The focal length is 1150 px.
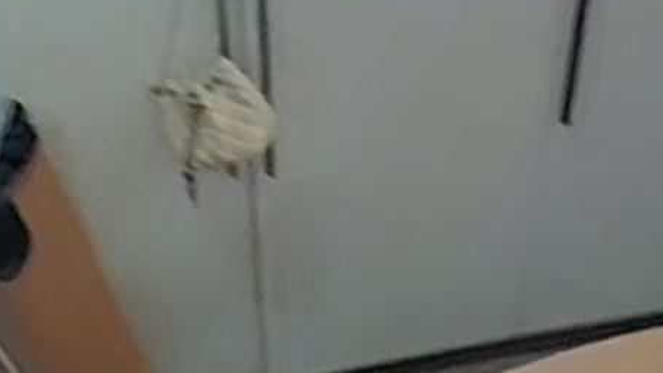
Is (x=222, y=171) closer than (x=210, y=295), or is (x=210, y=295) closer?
(x=222, y=171)

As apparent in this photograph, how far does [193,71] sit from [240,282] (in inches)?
19.89

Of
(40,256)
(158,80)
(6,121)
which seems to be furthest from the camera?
(40,256)

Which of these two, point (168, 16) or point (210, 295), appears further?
point (210, 295)

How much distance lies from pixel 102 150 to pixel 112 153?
0.054 feet

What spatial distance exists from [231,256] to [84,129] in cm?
41.6

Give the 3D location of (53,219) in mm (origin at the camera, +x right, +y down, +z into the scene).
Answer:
(-437, 53, 1782)

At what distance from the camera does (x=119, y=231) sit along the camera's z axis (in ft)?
6.025

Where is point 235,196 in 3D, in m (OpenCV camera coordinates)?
(-0.155, 0.016, 1.854)

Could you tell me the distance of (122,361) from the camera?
81.27 inches

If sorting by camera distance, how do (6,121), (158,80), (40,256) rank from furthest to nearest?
(40,256), (158,80), (6,121)

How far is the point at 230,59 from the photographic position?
164.3 cm

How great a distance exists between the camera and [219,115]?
169.0 cm

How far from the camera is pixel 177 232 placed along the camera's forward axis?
188.3 centimetres

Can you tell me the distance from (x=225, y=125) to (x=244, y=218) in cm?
26.3

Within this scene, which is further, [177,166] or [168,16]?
[177,166]

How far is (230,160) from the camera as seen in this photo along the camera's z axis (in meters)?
1.748

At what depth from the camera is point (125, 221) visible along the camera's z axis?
1823mm

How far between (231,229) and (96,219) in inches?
9.42

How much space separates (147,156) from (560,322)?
3.074 feet

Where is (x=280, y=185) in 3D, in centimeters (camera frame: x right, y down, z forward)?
(-8.4, -0.1, 186.3)

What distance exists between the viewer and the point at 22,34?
1.542 metres

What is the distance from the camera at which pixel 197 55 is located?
1.621m
